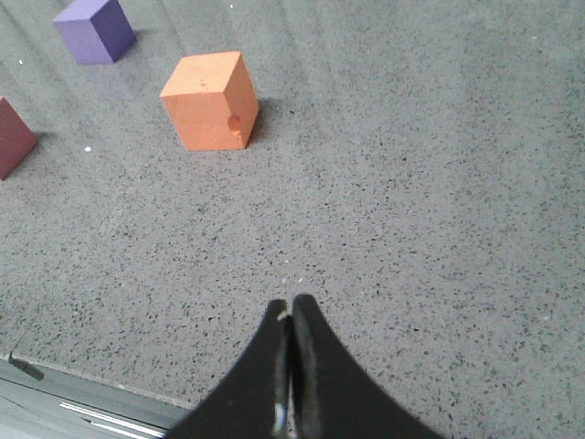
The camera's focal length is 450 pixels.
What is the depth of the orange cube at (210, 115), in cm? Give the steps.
True size ≈ 8.4 cm
Edges: (203, 55), (215, 149)
Size in the image = √((215 - 203)² + (149 - 55)²) = 95 px
Depth = focal length · true size / size in the image = 450 · 8.4 / 95 = 39.8 cm
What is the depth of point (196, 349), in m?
0.287
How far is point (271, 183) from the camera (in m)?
0.373
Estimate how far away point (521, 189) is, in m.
0.314
